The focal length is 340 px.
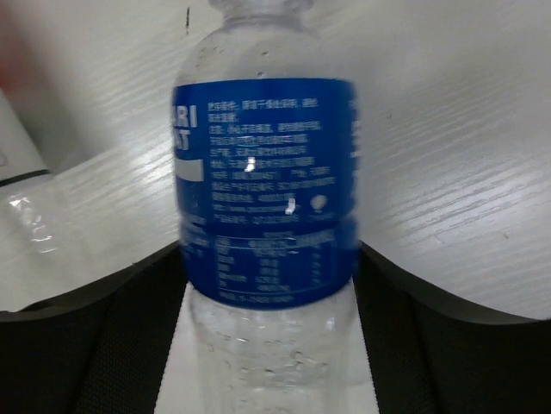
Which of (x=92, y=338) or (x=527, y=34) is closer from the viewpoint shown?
(x=92, y=338)

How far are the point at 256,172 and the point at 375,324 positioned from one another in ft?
0.206

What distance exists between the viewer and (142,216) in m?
0.160

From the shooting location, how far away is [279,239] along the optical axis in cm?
9.6

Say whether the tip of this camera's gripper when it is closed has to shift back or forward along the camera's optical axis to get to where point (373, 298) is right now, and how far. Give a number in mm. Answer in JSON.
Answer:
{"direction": "back", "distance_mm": 38}

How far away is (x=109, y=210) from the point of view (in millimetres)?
160

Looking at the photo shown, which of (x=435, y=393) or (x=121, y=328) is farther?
(x=121, y=328)

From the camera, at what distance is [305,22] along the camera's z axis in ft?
0.434

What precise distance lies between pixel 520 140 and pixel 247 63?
0.119 meters

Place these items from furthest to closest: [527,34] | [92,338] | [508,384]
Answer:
[527,34] > [92,338] > [508,384]

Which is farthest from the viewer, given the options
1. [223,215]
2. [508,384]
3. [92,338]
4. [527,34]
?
[527,34]

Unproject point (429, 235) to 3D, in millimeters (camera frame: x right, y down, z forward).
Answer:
(67, 14, 155)

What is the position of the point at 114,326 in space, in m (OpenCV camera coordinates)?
(-0.043, 0.031, 0.086)

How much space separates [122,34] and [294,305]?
0.415ft

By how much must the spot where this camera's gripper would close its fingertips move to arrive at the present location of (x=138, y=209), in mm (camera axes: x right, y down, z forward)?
(-63, -17, 10)

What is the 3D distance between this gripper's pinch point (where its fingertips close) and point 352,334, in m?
0.067

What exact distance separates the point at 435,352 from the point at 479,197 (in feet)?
0.350

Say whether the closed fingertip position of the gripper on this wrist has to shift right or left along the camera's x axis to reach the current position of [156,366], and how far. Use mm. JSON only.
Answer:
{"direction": "left", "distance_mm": 37}

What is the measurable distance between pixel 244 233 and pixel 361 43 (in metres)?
0.091

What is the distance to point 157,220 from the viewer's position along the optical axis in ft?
0.526

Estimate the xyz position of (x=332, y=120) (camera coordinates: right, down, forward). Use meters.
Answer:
(0.014, -0.024, 0.096)

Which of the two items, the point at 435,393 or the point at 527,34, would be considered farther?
the point at 527,34

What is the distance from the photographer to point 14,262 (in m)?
0.171

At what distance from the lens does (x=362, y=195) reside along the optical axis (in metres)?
0.151

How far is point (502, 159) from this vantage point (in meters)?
0.144

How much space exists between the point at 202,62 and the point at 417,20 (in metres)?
0.087

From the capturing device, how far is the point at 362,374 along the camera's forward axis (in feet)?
0.589
